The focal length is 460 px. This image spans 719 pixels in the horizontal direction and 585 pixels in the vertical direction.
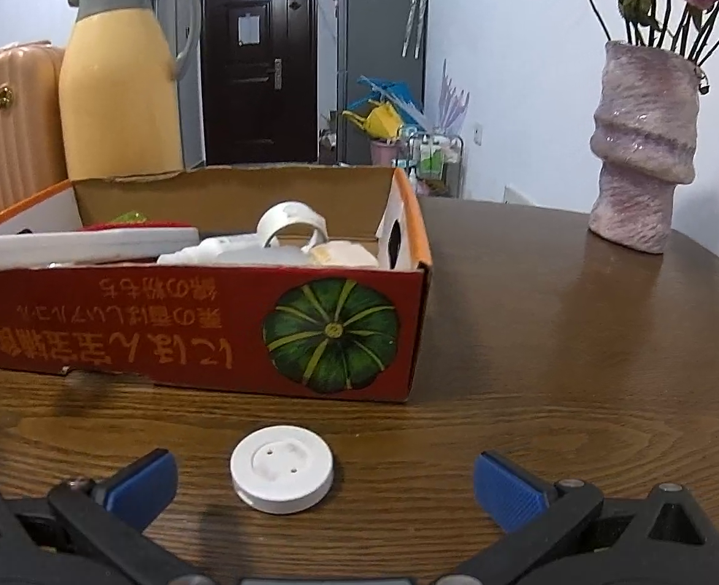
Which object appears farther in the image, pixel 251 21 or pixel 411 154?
pixel 251 21

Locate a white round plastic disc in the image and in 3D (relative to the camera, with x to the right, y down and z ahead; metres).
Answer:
(281,477), at (-0.029, 0.069, 0.159)

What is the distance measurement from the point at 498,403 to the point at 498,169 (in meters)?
1.484

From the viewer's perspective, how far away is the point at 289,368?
20.5 centimetres

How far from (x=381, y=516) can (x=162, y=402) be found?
12.1 centimetres

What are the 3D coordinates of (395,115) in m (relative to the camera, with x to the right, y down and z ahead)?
(0.210, -0.995, 2.432)

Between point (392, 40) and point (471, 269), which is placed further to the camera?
point (392, 40)

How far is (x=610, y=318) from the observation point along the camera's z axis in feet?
1.021

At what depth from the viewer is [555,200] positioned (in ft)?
3.690

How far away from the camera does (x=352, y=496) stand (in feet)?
0.536

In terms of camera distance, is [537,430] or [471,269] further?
[471,269]

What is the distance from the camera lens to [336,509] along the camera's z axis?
0.157 metres

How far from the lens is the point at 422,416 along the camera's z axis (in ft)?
0.682

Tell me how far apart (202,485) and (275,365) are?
0.065 metres

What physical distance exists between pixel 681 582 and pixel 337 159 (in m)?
3.285

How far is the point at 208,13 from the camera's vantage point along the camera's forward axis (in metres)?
3.801

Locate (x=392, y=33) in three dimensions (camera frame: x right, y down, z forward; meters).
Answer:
(0.237, -1.667, 2.590)

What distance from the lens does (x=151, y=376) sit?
211 millimetres
